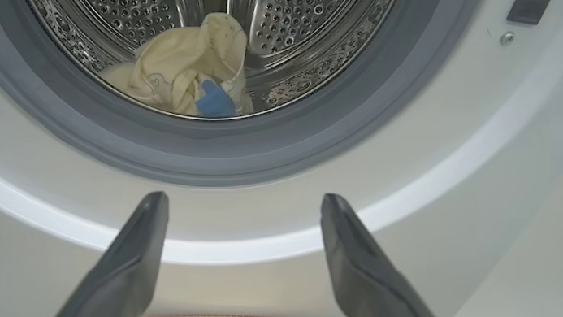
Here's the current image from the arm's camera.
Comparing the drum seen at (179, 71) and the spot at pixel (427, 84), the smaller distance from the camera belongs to the spot at pixel (427, 84).
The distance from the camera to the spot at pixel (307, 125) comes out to 32 cm.
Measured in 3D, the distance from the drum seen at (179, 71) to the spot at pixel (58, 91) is 13 cm.
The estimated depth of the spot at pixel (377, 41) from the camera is 31 cm.
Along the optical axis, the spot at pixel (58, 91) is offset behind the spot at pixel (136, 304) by 19 cm.
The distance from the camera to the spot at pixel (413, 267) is 40 cm.
